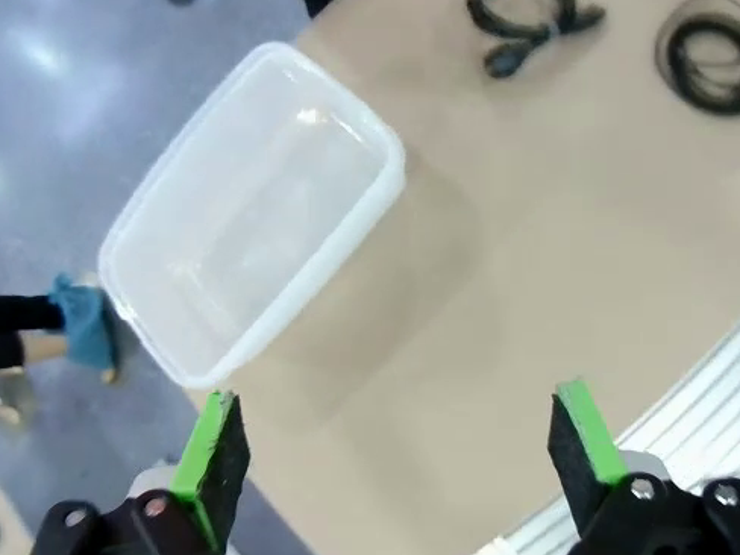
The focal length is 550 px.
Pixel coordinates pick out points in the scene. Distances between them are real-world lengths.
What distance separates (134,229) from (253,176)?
0.506ft

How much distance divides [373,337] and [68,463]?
1.884 metres

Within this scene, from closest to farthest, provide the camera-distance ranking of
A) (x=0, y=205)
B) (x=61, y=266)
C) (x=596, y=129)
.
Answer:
(x=596, y=129), (x=61, y=266), (x=0, y=205)

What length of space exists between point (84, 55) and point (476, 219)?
213.7cm

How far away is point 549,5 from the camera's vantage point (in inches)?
21.78

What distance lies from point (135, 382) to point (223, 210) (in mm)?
1372

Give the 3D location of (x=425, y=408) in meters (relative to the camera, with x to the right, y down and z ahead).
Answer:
(0.058, 0.140, 0.573)

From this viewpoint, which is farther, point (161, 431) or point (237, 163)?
point (161, 431)

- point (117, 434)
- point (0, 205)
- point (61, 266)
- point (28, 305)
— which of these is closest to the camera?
point (28, 305)

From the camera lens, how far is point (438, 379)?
0.570 metres

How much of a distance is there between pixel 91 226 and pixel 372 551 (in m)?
1.764

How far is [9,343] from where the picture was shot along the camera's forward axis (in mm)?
1481

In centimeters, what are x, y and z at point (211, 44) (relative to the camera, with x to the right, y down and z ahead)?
(-56.9, -81.6, 177.5)

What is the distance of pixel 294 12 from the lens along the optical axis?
167.6 cm

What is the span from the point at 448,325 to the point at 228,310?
0.853 feet

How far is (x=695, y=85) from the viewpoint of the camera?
496 mm

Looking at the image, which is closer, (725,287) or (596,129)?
(725,287)

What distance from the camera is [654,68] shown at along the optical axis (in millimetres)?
514

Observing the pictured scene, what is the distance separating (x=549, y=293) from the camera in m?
0.540

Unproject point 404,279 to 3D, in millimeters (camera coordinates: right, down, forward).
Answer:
(36, 3, 587)

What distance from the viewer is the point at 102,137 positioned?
1.919 m

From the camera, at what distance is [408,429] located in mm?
578

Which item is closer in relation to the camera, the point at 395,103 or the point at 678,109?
the point at 678,109
